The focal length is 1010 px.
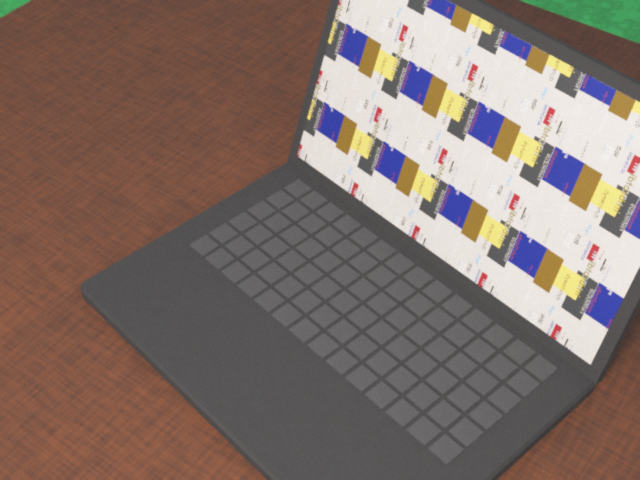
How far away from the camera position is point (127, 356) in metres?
0.708

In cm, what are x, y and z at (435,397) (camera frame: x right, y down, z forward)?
(7.6, 10.4, 66.6)

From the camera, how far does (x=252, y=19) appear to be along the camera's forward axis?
39.82 inches

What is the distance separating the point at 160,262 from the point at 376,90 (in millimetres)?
206

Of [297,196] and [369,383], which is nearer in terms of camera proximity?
[369,383]

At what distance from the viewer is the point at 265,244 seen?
2.518ft

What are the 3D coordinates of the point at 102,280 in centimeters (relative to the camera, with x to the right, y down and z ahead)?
(-16.0, 3.0, 74.3)

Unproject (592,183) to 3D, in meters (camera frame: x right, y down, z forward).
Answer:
(0.174, -0.036, 0.646)

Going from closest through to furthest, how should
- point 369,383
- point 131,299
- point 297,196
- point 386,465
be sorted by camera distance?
point 386,465 → point 369,383 → point 131,299 → point 297,196

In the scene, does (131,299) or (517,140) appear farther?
(131,299)

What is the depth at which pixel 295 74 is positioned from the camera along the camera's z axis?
3.101 ft

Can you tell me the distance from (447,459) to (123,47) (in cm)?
54.4

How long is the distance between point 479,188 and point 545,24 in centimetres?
36.3

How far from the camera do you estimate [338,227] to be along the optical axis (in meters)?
0.781

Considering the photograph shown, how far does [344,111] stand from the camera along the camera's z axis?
30.82 inches

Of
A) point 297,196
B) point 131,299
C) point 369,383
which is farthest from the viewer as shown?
point 297,196

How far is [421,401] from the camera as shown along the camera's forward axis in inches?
26.14

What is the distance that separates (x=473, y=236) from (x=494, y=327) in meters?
0.066

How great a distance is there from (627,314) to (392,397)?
161mm

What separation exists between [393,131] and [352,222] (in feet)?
0.262

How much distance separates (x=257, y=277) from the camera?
0.743 metres

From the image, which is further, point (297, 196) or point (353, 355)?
point (297, 196)

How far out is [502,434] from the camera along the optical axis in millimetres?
647
